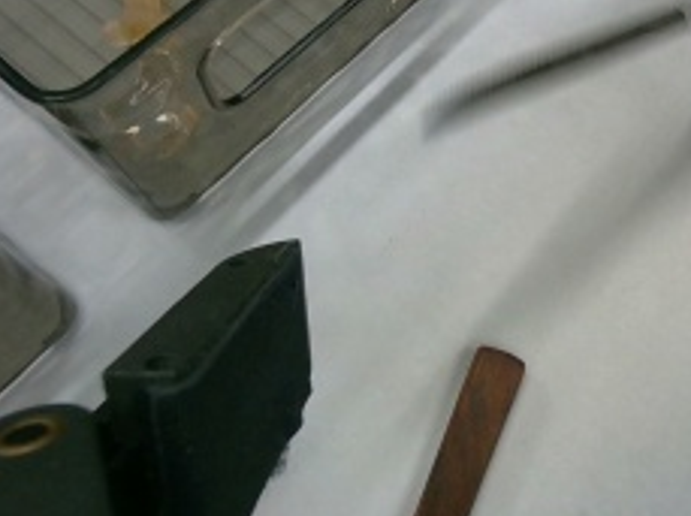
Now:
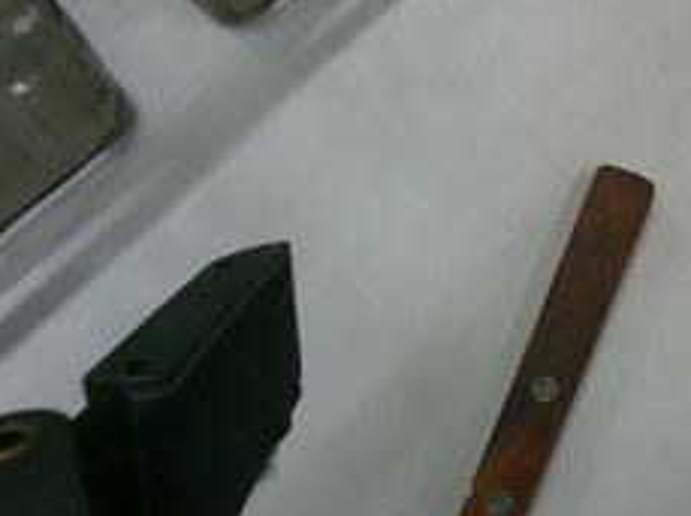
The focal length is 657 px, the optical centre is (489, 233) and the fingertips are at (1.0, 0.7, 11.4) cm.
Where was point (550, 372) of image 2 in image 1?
out of view
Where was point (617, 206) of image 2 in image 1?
[491, 386]
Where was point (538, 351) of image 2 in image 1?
out of view
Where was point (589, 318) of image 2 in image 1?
[467, 487]
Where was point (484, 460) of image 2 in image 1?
out of view
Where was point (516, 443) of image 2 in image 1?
out of view
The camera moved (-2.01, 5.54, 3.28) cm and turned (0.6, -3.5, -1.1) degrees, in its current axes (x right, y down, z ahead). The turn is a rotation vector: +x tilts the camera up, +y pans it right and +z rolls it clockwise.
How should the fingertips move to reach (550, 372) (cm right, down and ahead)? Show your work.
Match in image 1: out of view, so can't triangulate
Depth ≈ 15.0 cm
Right of the camera = (x - centre x) × depth / focal length = (550 - 489) × 15.0 / 657 = 1.4 cm
Down from the camera = (y - centre y) × depth / focal length = (372 - 233) × 15.0 / 657 = 3.2 cm
Offset = (right, down, depth) - fingertips = (1.4, 3.2, 15.0) - (1.0, 0.7, 11.4) = (0.4, 2.5, 3.6) cm
Would the fingertips close on that exact spot? no
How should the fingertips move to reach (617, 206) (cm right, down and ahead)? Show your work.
Match in image 1: (491, 386)
Lens distortion: small
Corrected for the turn = (491, 386) rotated by (-0.6, 3.5, 1.1) degrees = (528, 394)
Shift in y = 394 - 206 = 188 px
Pixels from centre = 394 - 233 = 161 px
Depth = (focal length × move down - pixels from centre × move ahead) / shift = (657 × 5.54 - 161 × 3.28) / 188 = (3639.78 - 528.08) / 188 = 3111.7 / 188 = 16.6 cm
Right of the camera = (x - centre x) × depth / focal length = (617 - 489) × 16.6 / 657 = 3.2 cm
Down from the camera = (y - centre y) × depth / focal length = (206 - 233) × 16.6 / 657 = -0.7 cm
Offset = (right, down, depth) - fingertips = (3.2, -0.7, 16.6) - (1.0, 0.7, 11.4) = (2.2, -1.4, 5.2) cm
Would the fingertips close on that exact spot? no
